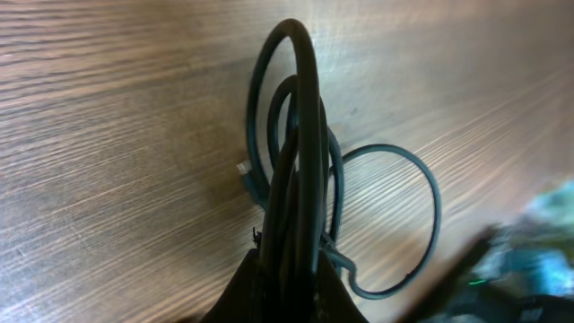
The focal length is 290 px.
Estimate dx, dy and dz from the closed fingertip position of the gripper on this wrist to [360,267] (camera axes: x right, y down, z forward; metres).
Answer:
(0.073, 0.071, 0.192)

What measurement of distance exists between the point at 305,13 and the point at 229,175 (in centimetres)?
11.1

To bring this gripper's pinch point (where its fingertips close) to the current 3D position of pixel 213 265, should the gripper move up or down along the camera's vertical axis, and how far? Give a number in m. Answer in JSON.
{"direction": "down", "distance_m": 0.032}

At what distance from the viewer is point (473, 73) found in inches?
13.01

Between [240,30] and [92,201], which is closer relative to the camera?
[92,201]

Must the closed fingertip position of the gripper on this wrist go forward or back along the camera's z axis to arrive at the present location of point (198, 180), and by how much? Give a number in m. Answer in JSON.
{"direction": "forward", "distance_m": 0.071}

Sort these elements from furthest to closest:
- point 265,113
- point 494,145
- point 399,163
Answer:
1. point 494,145
2. point 399,163
3. point 265,113

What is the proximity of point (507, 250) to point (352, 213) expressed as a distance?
41.5 cm

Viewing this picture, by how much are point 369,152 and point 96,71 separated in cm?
20.2

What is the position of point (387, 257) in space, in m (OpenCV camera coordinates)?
(0.109, 0.103, 0.315)

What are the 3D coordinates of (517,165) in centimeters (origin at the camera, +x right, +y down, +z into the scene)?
(40.8, 0.6, 51.2)

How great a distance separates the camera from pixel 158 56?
139 mm

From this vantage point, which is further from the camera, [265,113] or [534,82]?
[534,82]

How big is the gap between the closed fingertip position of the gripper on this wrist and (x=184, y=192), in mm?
90

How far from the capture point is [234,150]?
175 millimetres

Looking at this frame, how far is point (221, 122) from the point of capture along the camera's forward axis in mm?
166

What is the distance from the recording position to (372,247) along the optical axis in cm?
29.3

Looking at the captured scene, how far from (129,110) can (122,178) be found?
0.03 m

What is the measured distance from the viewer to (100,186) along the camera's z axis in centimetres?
13.8

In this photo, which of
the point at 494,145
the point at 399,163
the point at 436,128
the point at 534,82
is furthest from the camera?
the point at 534,82

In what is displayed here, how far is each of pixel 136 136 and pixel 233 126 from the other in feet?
0.17

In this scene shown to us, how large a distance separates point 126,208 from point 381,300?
0.30 meters

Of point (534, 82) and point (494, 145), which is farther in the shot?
point (534, 82)

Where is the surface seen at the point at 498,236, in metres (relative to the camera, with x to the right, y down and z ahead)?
(0.365, 0.128, 0.498)

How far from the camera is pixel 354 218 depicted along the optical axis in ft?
0.86

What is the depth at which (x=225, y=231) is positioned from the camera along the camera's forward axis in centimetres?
18.5

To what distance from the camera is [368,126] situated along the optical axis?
0.24 metres
